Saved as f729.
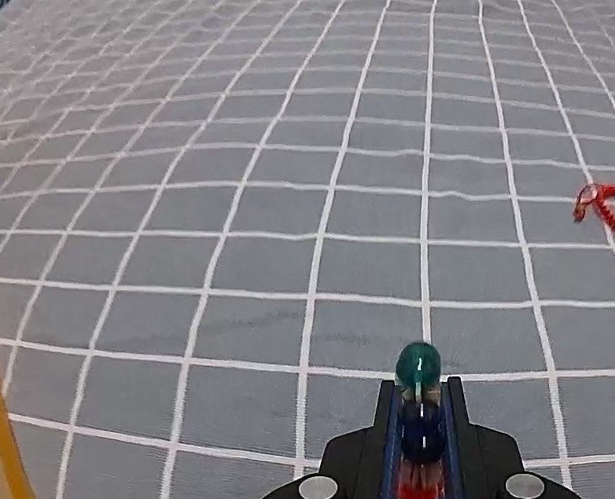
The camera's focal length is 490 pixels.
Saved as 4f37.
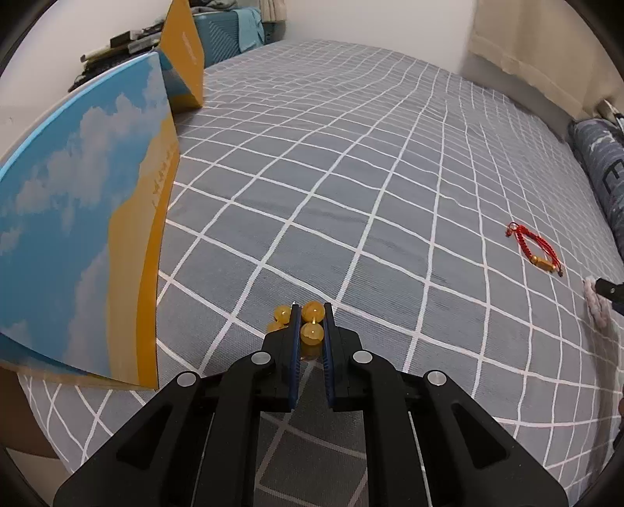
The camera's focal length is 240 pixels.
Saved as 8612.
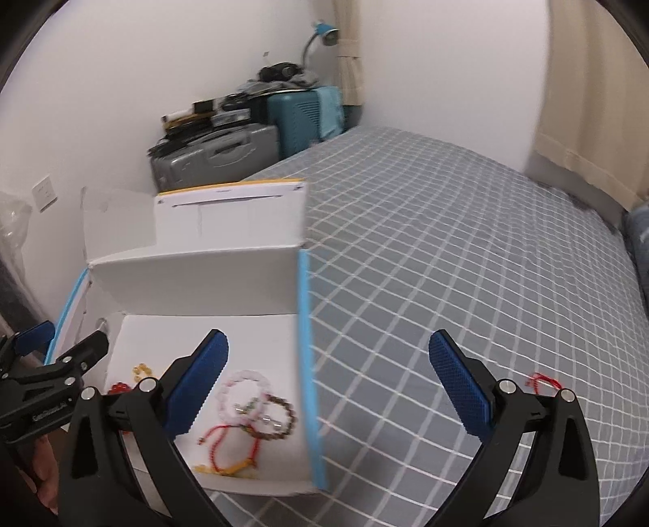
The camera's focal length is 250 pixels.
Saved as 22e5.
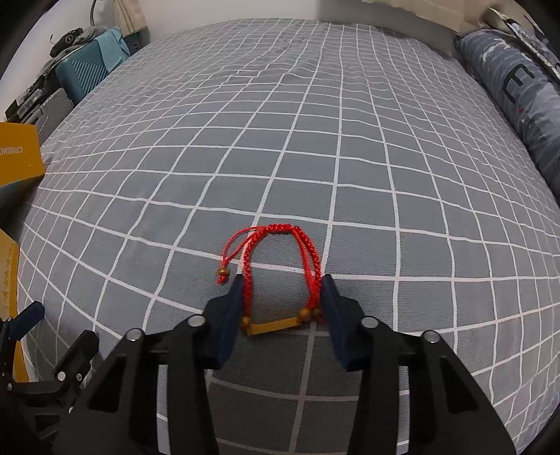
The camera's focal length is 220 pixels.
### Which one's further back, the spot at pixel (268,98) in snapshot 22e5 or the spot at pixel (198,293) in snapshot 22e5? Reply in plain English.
The spot at pixel (268,98) in snapshot 22e5 is deeper.

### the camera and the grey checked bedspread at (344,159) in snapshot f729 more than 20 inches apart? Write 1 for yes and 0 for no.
0

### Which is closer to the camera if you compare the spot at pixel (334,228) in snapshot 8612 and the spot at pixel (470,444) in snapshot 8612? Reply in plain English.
the spot at pixel (470,444) in snapshot 8612

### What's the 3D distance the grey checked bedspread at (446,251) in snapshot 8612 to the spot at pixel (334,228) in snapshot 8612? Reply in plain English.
I'd say 9.7 inches.

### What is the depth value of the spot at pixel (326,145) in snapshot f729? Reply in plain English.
Approximately 11.5 inches.

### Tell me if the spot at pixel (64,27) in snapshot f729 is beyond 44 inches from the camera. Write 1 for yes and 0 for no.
0

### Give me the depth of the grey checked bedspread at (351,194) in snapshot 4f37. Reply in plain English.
Its depth is about 7.3 inches.

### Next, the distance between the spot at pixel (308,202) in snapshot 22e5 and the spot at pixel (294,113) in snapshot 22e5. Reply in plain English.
About 5.5 inches apart.

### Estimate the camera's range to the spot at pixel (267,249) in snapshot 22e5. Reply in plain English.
The camera is 5.3 inches from the spot at pixel (267,249) in snapshot 22e5.

